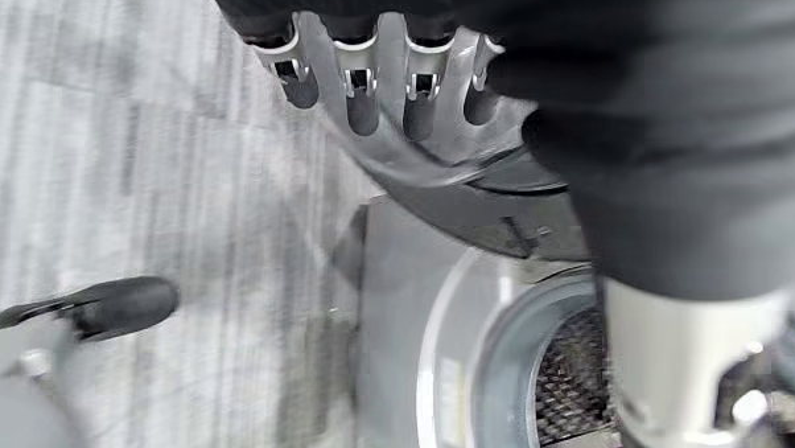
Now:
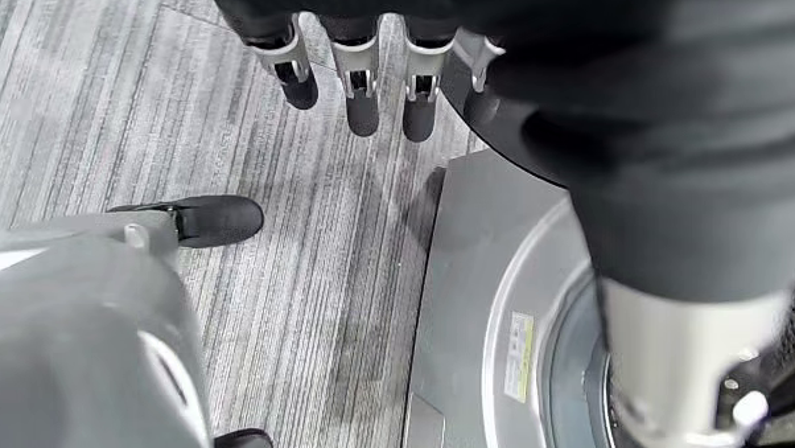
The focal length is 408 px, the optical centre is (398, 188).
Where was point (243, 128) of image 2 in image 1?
[140, 199]
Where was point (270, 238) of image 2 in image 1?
[187, 310]
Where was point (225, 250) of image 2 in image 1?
[137, 335]
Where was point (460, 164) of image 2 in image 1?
[381, 203]
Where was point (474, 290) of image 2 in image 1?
[405, 334]
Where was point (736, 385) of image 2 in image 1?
on the gripper
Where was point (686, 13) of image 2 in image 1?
on the gripper
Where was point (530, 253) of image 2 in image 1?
[451, 298]
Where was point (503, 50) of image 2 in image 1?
on the gripper
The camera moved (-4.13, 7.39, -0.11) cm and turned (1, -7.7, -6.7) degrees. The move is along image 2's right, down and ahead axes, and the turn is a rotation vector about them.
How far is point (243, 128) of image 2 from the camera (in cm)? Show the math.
In image 1: (140, 199)
Lens distortion: small
With the camera's turn undone = (140, 199) rotated by (-1, 7.7, 6.7) degrees = (211, 180)
Disparity in y = 180 - 128 = 52 px
Pixels from centre = 180 - 188 = -8 px
Depth = (focal length * move down - pixels from centre * move ahead) / disparity = (408 * 7.39 - (-8) * (-0.11)) / 52 = (3015.12 - 0.88) / 52 = 3014.24 / 52 = 58.0 cm
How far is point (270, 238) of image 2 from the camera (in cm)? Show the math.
In image 1: (187, 310)
Lens distortion: small
With the camera's turn undone = (187, 310) rotated by (-1, 7.7, 6.7) degrees = (239, 289)
Disparity in y = 289 - 238 = 51 px
Pixels from centre = 289 - 188 = 101 px
Depth = (focal length * move down - pixels from centre * move ahead) / disparity = (408 * 7.39 - 101 * (-0.11)) / 51 = (3015.12 - (-11.11)) / 51 = 3026.23 / 51 = 59.3 cm
